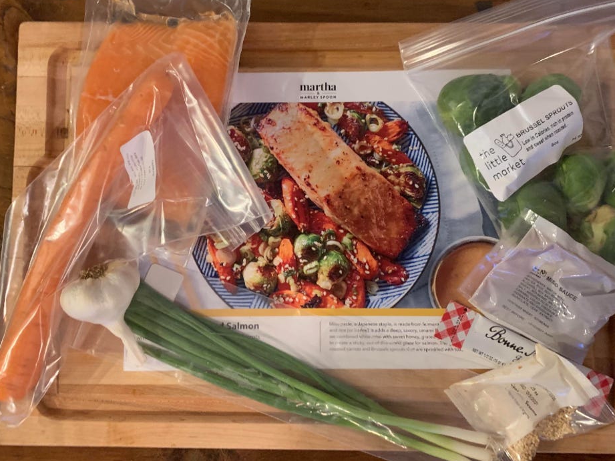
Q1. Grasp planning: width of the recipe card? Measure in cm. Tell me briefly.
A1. Approximately 24.1 cm.

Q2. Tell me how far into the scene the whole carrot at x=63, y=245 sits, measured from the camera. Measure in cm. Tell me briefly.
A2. I'd say 53.3 cm.

